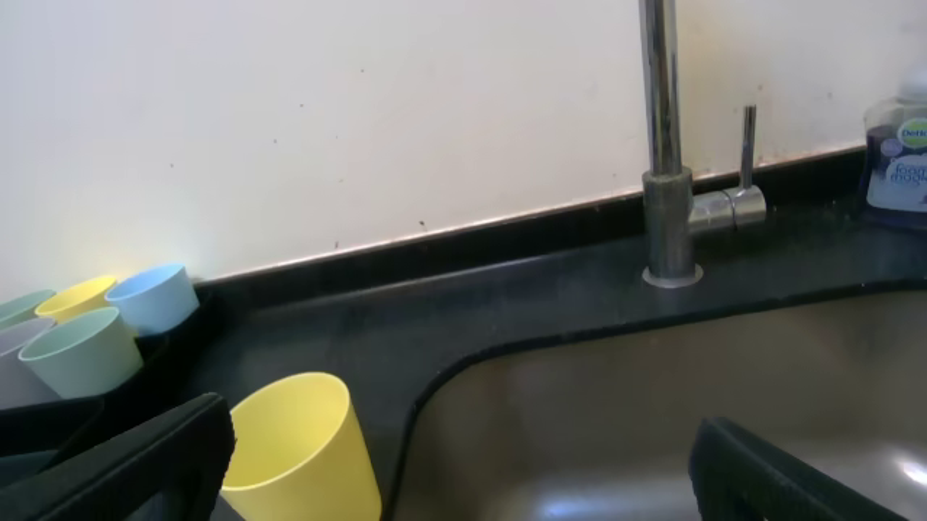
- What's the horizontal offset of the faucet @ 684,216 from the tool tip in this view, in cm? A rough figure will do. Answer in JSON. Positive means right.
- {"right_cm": 17}
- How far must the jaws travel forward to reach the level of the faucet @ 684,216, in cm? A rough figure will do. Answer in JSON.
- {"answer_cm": 27}
